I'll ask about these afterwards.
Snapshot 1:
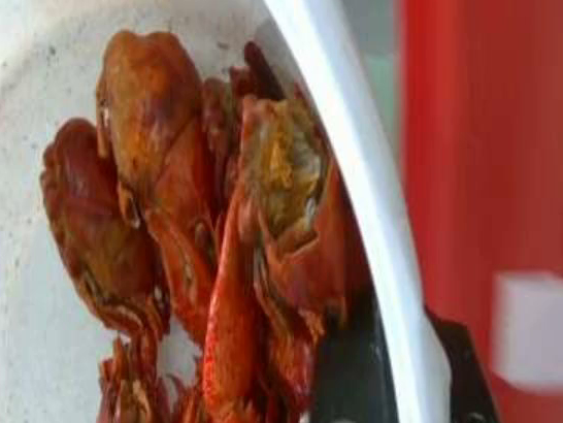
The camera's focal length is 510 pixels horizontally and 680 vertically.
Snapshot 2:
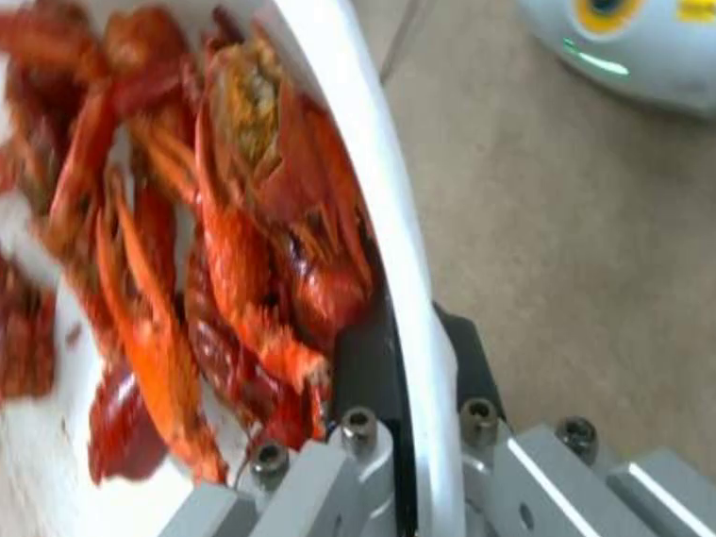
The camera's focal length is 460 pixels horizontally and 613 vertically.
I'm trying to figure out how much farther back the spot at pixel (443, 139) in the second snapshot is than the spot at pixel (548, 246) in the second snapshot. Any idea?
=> Around 0.14 metres
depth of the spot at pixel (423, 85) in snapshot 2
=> Around 1.07 metres
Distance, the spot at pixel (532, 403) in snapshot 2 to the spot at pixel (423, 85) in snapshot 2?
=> Around 0.58 metres
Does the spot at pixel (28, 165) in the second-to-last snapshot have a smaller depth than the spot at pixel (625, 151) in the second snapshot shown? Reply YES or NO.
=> YES
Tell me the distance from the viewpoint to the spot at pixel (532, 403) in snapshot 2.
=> Around 0.91 metres
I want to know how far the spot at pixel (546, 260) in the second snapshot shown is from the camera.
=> Around 0.90 metres
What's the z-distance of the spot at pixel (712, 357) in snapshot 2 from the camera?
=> Around 0.72 metres
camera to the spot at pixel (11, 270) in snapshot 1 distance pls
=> Around 0.19 metres
